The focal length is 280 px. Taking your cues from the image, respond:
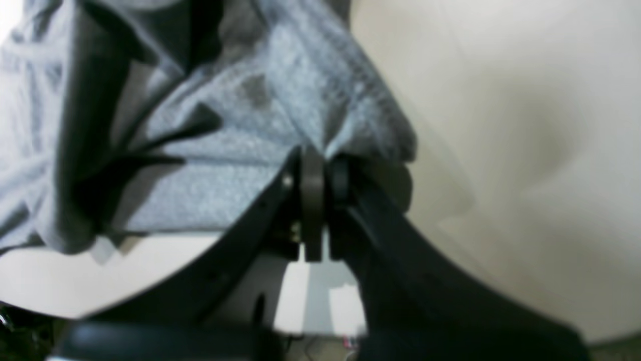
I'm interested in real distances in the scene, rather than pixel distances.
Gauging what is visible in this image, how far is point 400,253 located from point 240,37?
0.13 meters

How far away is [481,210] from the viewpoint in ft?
0.37

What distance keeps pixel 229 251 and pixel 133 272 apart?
0.20 meters

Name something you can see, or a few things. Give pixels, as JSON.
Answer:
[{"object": "shirt", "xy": [300, 119]}]

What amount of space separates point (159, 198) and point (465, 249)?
6.66 inches

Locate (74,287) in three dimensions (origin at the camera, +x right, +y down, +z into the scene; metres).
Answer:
(-0.222, 0.095, 0.244)

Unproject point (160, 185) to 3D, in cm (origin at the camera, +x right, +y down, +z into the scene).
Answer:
(-9.8, 0.3, 16.6)

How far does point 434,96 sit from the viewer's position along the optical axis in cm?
11.7

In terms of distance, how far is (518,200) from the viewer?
0.357 feet

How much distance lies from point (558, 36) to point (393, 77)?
60 millimetres

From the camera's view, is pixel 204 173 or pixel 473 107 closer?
pixel 473 107

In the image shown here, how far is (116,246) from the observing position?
0.700 feet

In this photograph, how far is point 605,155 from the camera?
97 mm

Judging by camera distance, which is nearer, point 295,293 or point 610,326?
point 610,326

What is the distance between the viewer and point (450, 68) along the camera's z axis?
0.11 metres

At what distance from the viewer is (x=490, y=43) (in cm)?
10.7

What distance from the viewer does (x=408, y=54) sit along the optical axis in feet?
0.39
